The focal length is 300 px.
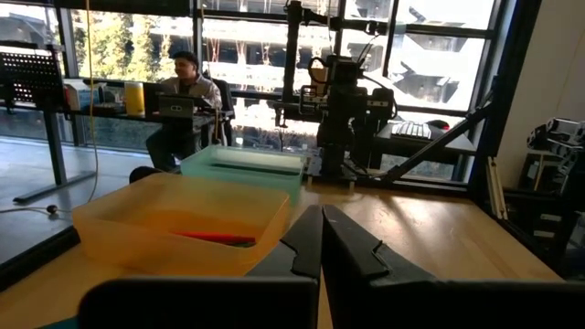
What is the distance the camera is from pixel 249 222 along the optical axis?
1.720 ft

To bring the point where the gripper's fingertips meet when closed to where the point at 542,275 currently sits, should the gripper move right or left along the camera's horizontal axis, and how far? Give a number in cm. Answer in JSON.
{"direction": "right", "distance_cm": 36.6}

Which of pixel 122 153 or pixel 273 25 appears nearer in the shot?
pixel 273 25

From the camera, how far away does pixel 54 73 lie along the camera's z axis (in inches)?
77.67

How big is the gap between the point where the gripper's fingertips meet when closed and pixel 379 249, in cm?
4.2

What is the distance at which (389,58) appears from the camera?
93.5cm

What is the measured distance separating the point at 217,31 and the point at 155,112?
148.7 cm

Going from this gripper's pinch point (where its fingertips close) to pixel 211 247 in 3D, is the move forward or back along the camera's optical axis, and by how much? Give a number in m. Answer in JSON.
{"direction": "forward", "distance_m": 0.229}

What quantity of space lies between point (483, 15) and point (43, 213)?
4.188 meters

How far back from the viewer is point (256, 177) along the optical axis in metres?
0.622

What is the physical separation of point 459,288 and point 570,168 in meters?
0.929

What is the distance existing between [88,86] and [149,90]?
0.542 metres

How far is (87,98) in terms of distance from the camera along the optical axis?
81.49 inches

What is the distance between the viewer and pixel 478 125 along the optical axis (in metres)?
0.789

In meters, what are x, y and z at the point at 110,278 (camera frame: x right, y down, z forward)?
(-0.233, 0.139, 0.369)

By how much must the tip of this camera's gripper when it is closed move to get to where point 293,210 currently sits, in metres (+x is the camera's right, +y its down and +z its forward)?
(-0.013, 0.067, 0.488)

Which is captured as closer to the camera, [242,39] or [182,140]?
[182,140]

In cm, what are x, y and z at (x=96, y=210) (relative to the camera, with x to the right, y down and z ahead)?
(-29.5, 6.4, 43.5)

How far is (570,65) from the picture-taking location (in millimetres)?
2275

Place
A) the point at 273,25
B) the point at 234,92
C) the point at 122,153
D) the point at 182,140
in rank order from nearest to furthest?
1. the point at 182,140
2. the point at 273,25
3. the point at 234,92
4. the point at 122,153

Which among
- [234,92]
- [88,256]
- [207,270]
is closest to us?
[207,270]

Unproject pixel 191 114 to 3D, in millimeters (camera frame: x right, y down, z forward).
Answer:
(-688, -351, 1958)

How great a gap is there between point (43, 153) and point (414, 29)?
4425 mm

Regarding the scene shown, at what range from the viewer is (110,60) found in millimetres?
3244

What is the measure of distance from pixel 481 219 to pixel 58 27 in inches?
167.30

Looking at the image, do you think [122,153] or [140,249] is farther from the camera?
[122,153]

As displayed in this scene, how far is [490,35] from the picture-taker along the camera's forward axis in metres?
2.824
